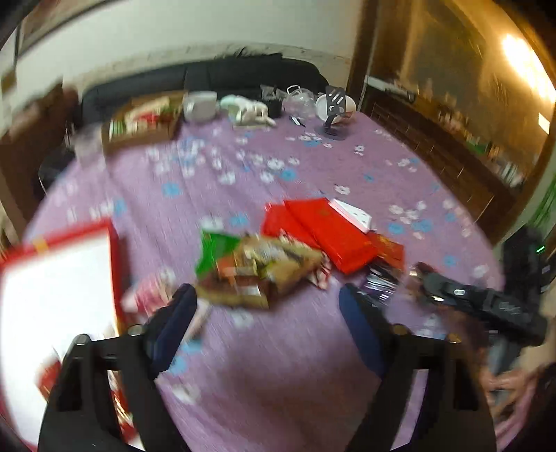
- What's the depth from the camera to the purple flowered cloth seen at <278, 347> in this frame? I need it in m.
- 0.166 metres.
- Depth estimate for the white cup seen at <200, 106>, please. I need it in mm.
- 424 millimetres.
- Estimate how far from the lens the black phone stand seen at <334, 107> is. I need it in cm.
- 44.0 centimetres.
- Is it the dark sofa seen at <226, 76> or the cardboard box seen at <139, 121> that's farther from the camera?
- The dark sofa.
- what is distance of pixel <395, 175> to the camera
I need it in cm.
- 37.9 centimetres.
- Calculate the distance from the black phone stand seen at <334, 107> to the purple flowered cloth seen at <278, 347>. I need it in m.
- 0.502 metres.
